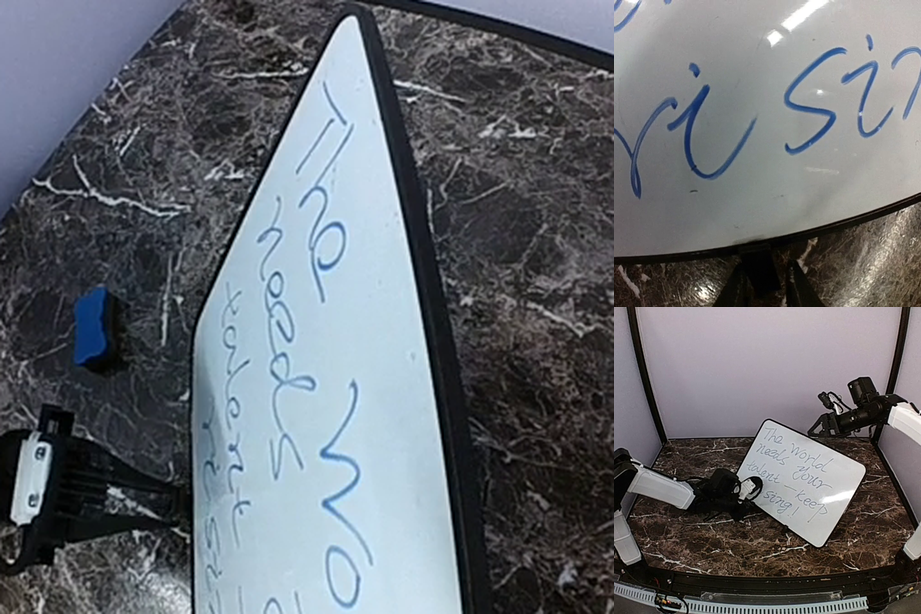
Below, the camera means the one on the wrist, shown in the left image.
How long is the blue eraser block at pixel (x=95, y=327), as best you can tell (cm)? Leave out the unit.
8
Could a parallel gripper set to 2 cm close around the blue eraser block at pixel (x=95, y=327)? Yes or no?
No
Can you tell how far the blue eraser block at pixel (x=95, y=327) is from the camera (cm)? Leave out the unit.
52
